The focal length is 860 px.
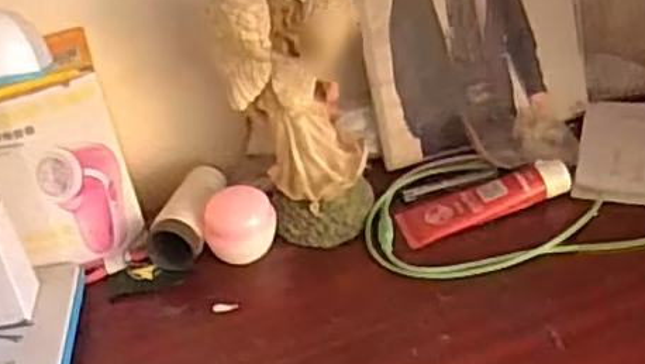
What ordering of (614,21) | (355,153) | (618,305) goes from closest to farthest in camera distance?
(618,305), (355,153), (614,21)

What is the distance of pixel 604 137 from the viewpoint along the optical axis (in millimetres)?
762

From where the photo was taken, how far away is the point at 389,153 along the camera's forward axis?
0.75 meters

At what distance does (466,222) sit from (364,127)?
0.467 ft

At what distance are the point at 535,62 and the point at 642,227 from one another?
0.18 metres

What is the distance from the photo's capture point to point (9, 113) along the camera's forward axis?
0.60 meters

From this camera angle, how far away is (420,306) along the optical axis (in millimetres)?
618

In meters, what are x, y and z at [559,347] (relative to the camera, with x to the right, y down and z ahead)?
(0.158, 0.110, 0.575)

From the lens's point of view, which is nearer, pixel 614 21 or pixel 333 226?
pixel 333 226

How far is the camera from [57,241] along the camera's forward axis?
67.7 centimetres

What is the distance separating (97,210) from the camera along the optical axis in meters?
0.68

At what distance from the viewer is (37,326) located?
629 millimetres

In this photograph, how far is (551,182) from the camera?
691mm

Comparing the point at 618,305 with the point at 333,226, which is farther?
the point at 333,226

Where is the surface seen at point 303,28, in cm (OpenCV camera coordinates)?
(-1.3, -10.8, 60.7)

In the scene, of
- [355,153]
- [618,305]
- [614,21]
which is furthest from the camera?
[614,21]

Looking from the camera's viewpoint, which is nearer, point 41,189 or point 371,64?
point 41,189

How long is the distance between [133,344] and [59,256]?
10.6 centimetres

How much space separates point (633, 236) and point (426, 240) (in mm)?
156

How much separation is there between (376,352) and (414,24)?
0.924ft

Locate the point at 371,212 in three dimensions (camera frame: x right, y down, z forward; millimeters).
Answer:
(39, 25, 699)

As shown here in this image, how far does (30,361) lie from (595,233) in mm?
427

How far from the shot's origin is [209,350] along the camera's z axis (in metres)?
0.62
